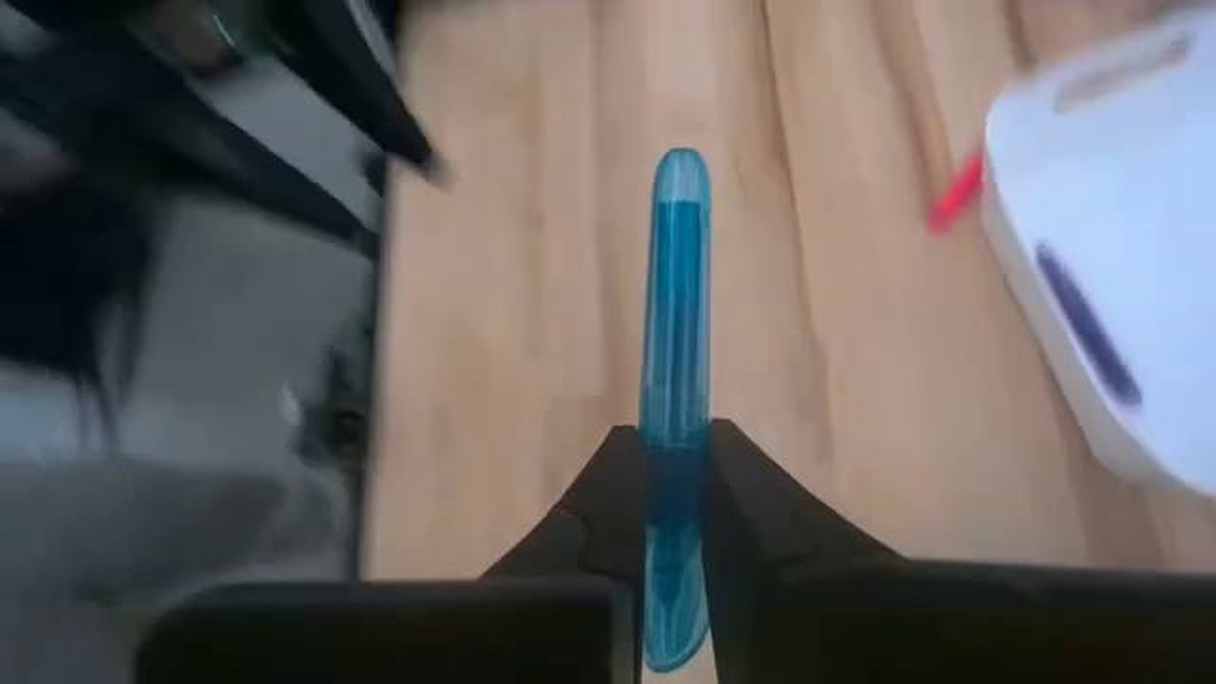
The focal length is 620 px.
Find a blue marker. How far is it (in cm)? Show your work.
Location: (677, 361)
Opposite edges: (639, 410), (707, 410)
Size in the image = 707 - 639 = 68 px
True size: about 1.1 cm
Depth = focal length * true size / size in the image = 620 * 1.1 / 68 = 10.0 cm
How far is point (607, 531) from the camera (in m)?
0.067
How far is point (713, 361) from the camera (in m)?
0.394
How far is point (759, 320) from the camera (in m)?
0.390
